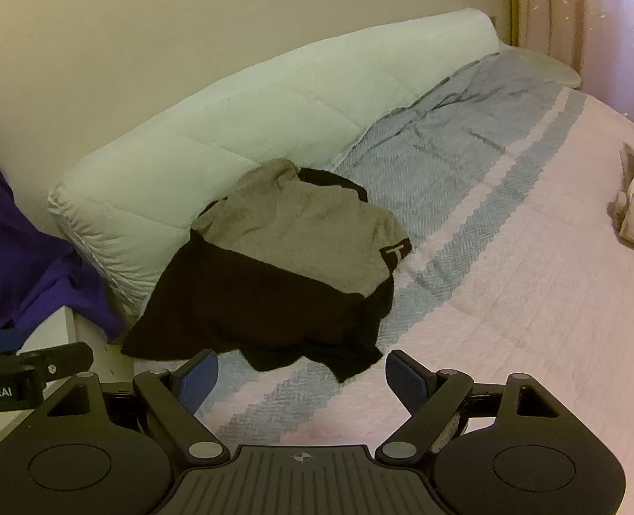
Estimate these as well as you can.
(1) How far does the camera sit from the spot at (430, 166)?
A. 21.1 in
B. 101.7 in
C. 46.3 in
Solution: A
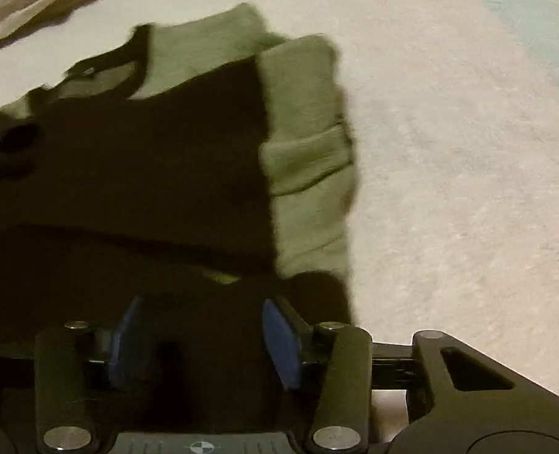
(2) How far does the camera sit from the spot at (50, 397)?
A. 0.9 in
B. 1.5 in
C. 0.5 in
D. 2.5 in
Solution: D
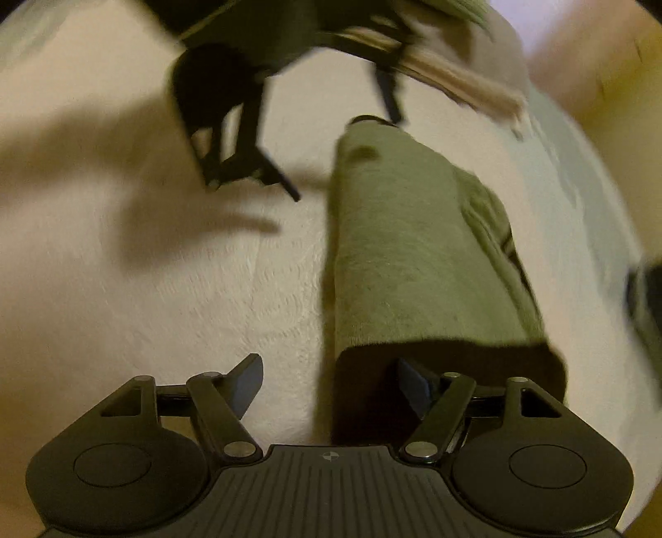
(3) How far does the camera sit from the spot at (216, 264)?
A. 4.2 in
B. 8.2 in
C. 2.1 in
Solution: B
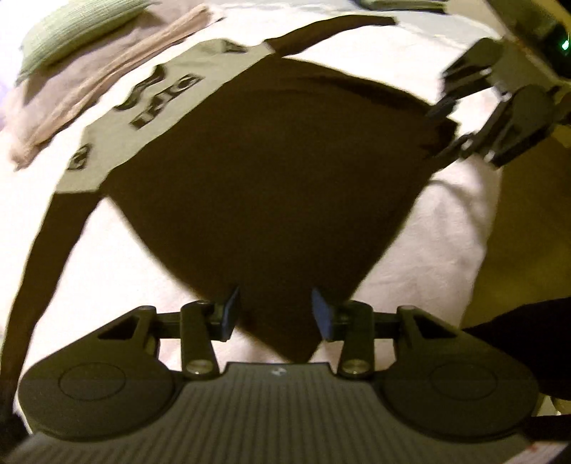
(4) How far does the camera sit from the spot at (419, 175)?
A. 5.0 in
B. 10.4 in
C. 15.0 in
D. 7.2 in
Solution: B
